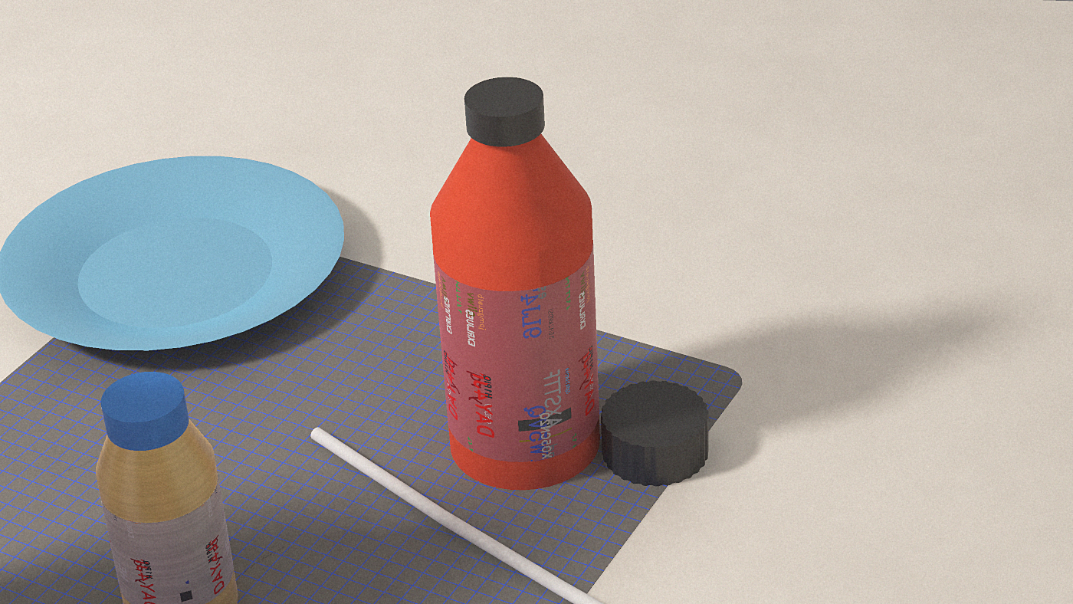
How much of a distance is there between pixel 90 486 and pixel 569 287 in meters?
0.224

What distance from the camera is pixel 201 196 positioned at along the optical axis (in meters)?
1.061

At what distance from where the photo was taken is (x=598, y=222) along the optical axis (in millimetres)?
1044

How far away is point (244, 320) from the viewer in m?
0.966

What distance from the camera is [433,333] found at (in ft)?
3.199

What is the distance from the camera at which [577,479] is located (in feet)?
2.911

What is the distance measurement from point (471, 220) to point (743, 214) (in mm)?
259

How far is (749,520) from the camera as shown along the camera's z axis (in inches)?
33.96

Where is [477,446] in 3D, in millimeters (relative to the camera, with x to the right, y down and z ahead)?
(-24, 59, 877)

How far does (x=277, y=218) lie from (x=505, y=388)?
232mm

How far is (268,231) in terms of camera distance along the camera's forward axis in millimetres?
1039

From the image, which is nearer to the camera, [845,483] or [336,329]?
[845,483]

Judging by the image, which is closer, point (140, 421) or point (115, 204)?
point (140, 421)

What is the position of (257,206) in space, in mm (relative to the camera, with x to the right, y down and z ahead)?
(-136, -47, 1051)

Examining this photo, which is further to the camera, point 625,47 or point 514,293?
point 625,47

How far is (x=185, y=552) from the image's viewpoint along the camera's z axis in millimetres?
796

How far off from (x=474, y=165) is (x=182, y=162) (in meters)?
0.299
